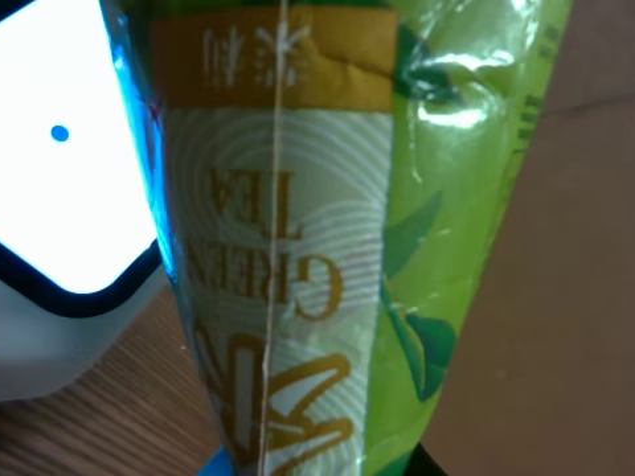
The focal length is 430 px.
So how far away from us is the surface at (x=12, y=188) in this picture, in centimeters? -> 9.8cm
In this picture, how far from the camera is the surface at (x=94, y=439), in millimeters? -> 173mm
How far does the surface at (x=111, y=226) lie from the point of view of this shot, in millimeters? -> 114mm
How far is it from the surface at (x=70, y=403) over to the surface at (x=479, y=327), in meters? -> 0.233m
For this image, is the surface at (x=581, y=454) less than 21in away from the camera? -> yes
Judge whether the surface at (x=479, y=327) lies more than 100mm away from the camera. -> yes
